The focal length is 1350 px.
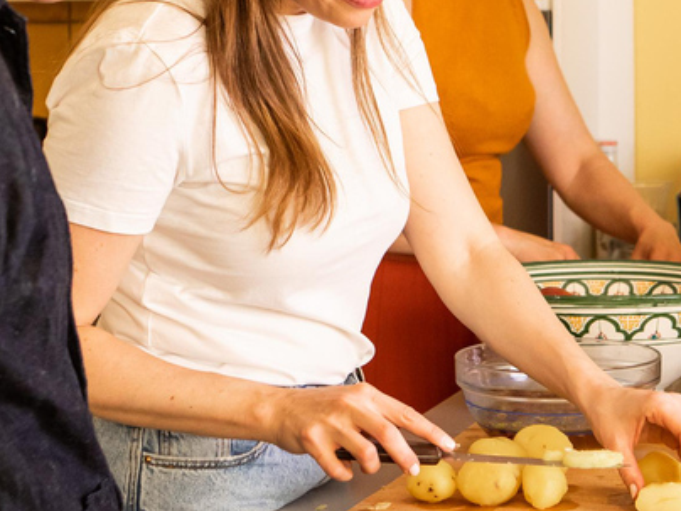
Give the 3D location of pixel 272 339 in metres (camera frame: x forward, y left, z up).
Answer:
(1.19, 0.06, -0.07)

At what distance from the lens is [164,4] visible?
116cm

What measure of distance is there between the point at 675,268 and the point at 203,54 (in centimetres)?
80

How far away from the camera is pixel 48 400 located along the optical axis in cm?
75

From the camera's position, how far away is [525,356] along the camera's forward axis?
4.37 ft

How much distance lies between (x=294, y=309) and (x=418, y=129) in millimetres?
281

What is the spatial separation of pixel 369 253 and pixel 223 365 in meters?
0.18

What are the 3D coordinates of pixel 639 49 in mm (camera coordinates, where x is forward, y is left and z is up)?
(3041, -680, 467)

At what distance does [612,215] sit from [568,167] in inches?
5.5

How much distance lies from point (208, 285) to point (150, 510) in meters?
0.19

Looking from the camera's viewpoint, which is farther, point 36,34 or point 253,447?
point 36,34

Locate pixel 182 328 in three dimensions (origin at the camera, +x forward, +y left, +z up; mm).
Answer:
(1166, 135, -62)

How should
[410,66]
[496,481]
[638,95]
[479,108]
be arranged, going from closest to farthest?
[496,481]
[410,66]
[479,108]
[638,95]

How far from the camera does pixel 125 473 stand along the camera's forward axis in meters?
1.17

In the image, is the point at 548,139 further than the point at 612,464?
Yes

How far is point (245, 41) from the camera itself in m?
1.17

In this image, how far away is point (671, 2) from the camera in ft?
9.82

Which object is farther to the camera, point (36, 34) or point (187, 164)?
point (36, 34)

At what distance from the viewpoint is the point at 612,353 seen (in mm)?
1380

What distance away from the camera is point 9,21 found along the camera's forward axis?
755 millimetres

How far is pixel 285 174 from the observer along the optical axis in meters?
1.15

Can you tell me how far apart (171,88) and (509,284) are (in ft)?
1.44

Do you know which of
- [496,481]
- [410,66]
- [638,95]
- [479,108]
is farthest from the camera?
[638,95]
